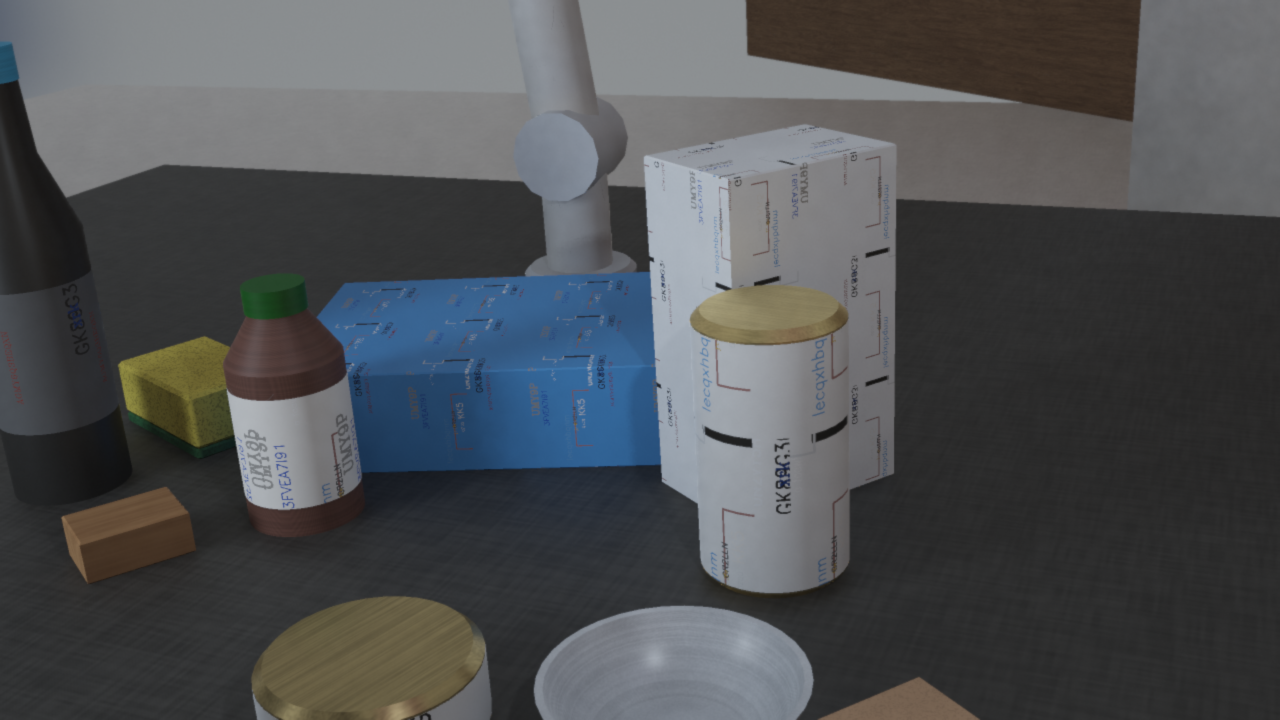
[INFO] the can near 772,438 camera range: 57.1 centimetres
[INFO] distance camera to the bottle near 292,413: 66.0 centimetres
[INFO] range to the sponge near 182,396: 76.6 centimetres
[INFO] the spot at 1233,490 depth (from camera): 67.1 centimetres
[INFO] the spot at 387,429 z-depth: 73.5 centimetres
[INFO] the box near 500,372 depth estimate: 72.0 centimetres
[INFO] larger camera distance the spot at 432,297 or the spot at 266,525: the spot at 432,297
